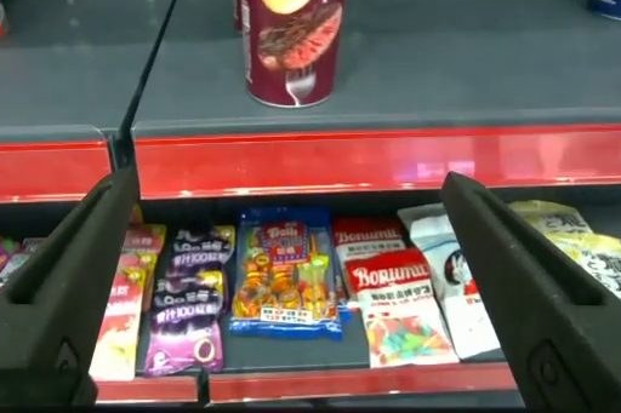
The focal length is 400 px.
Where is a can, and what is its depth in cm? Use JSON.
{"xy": [292, 9], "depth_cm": 23.0}
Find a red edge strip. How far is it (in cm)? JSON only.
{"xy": [244, 388], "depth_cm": 56.0}
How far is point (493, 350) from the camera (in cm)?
56.7
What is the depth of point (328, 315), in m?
0.58
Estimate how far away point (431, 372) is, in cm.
56.3
